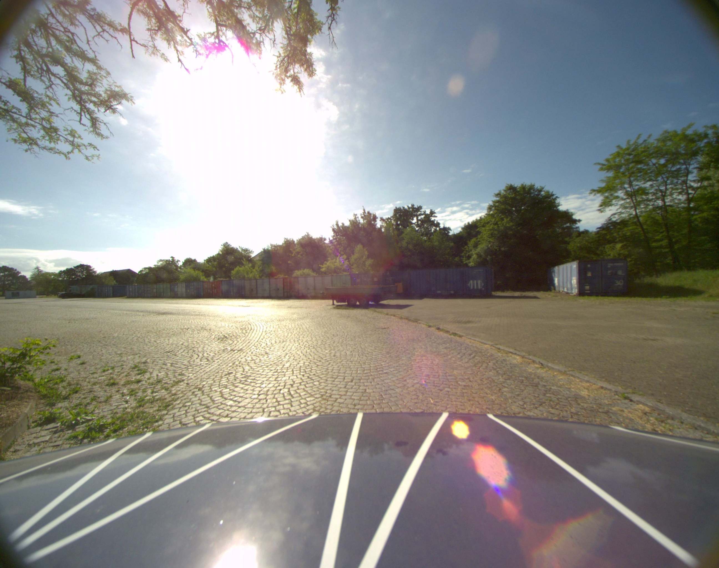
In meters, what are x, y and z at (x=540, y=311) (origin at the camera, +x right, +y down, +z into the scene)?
(8.31, 1.14, 11.70)

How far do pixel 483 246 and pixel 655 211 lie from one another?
52.1 feet

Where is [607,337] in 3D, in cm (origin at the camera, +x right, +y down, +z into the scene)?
(655, 136, 670)

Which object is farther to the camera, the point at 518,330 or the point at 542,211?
the point at 542,211

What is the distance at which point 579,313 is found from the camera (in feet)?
35.2

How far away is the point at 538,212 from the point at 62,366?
1609 inches

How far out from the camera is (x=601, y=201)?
27649 millimetres

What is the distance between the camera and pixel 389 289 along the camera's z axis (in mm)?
17315

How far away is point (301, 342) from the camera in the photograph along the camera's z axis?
24.2 feet

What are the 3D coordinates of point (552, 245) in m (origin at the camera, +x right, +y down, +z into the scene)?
(24.14, -5.18, 31.74)

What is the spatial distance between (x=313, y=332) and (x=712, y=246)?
3831cm

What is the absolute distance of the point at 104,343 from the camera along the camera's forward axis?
24.9 ft

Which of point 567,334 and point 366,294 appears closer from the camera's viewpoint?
point 567,334

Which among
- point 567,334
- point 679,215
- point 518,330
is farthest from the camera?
point 679,215

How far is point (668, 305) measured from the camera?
11.5m

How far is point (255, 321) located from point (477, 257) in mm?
30613

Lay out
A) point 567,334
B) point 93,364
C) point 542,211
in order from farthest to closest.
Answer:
1. point 542,211
2. point 567,334
3. point 93,364

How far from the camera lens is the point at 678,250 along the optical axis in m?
24.1

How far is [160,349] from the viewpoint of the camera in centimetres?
687

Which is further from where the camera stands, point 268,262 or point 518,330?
point 268,262

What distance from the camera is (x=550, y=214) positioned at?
30.7 metres

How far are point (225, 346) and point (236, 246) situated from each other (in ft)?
238

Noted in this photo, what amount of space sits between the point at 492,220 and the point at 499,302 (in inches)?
858
